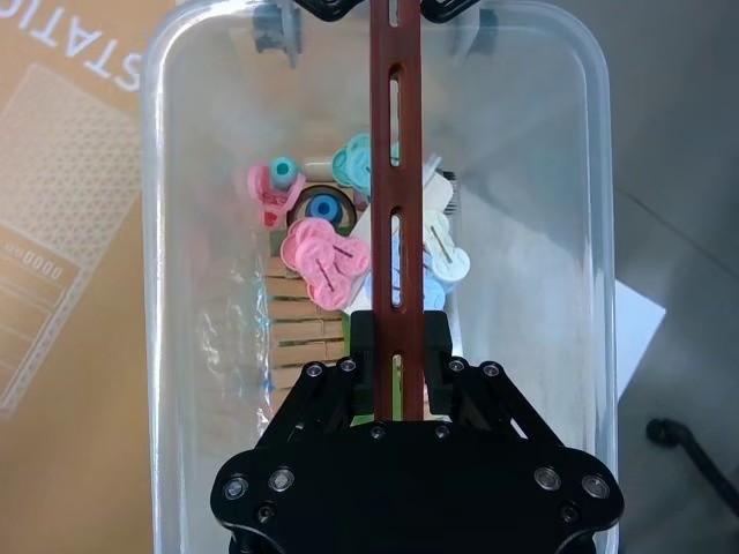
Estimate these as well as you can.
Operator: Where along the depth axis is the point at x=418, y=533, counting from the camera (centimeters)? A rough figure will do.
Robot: 10 centimeters
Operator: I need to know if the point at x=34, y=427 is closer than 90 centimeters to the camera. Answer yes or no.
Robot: yes
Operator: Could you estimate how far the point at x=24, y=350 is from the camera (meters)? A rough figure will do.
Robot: 0.45 meters
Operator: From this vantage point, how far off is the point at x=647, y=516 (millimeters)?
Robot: 1073 millimeters
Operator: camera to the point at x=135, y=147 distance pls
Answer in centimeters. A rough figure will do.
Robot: 45 centimeters
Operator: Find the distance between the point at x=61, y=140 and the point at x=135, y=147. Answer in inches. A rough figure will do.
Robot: 3 inches
